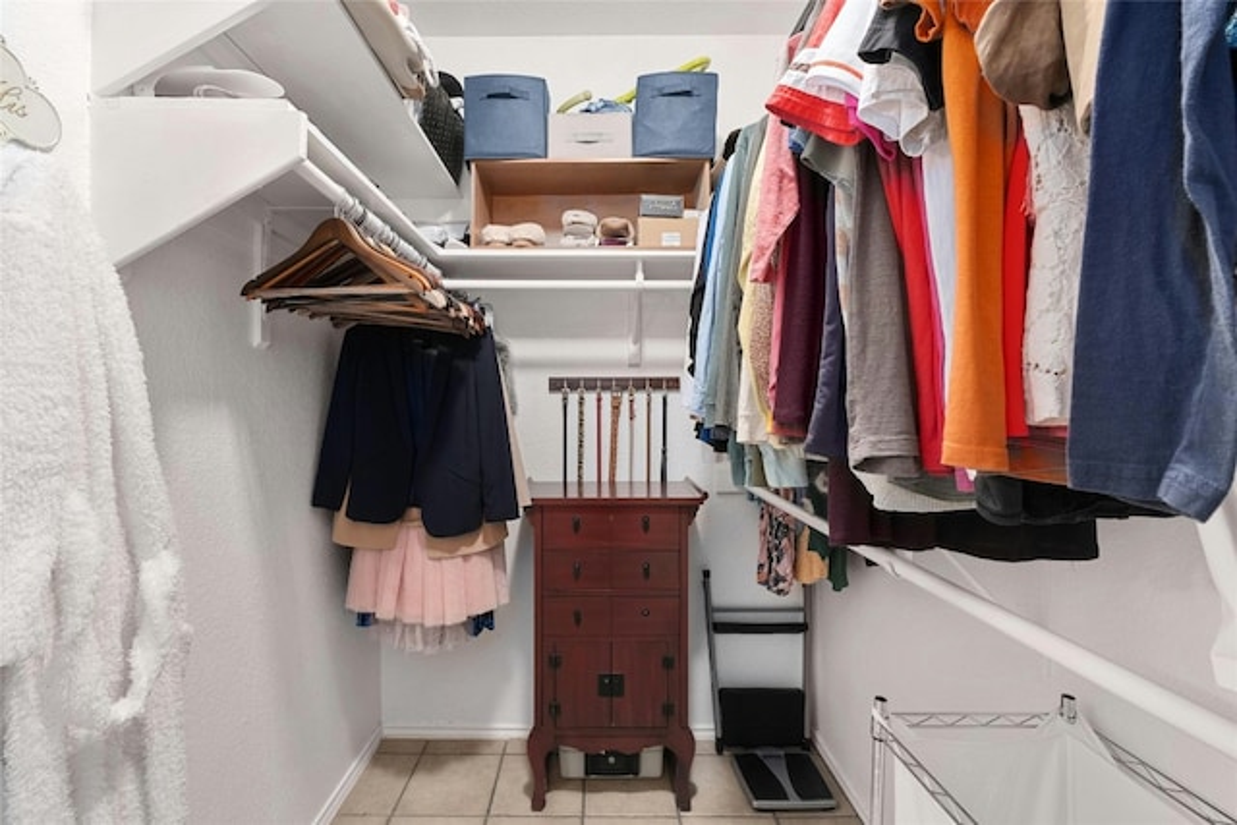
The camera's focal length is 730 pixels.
Operator: What's the range from the camera to the purple garment at (803,306), in m?
Robot: approx. 1.429 m
